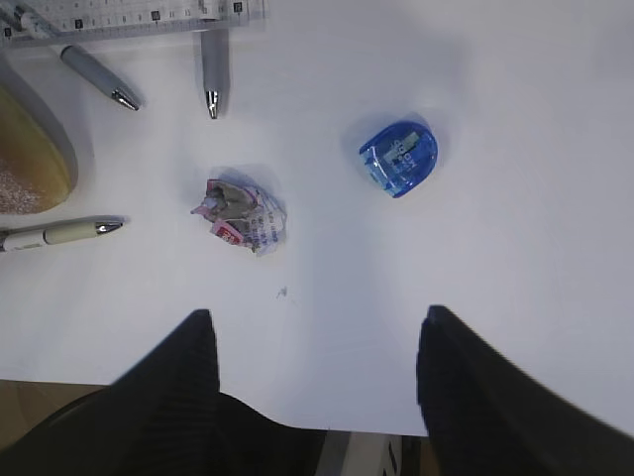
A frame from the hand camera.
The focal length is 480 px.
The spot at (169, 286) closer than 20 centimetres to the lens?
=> no
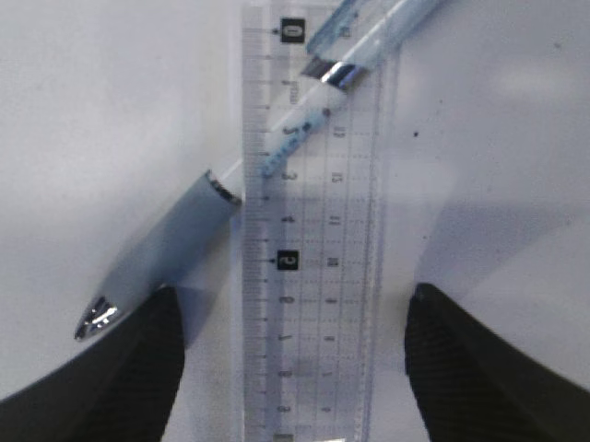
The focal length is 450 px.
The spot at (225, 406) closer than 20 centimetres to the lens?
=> yes
